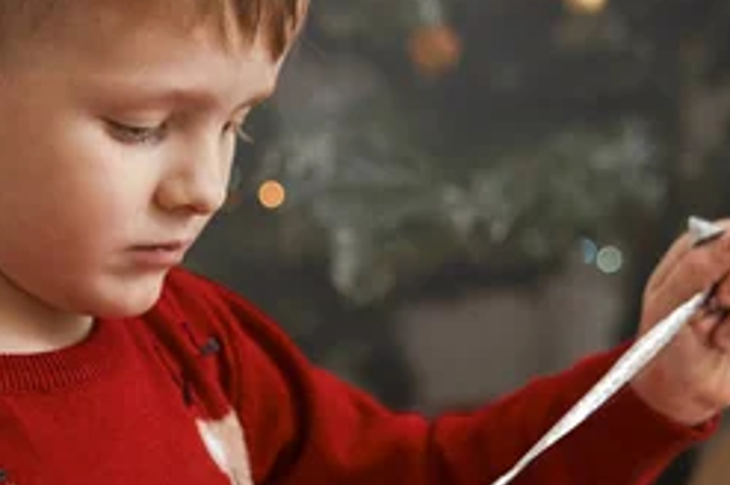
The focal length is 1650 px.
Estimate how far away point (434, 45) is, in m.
1.59
